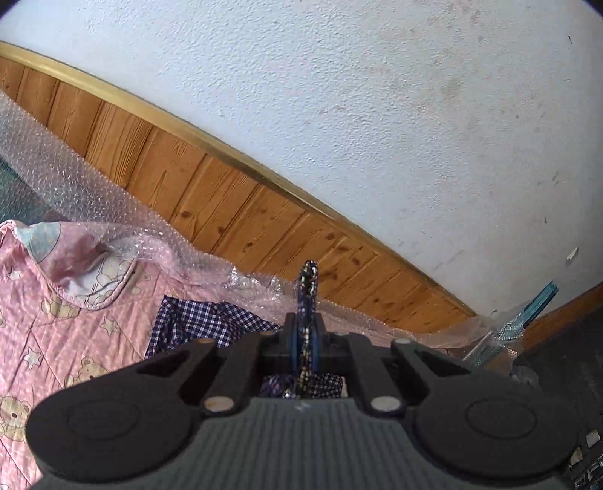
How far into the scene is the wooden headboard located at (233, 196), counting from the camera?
approx. 433 mm
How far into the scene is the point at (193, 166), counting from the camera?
approx. 386 mm
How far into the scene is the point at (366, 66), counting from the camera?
approx. 328 mm
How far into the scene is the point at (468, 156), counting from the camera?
approx. 451 mm
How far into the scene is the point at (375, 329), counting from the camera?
approx. 700 mm
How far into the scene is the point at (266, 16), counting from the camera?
approx. 262 mm
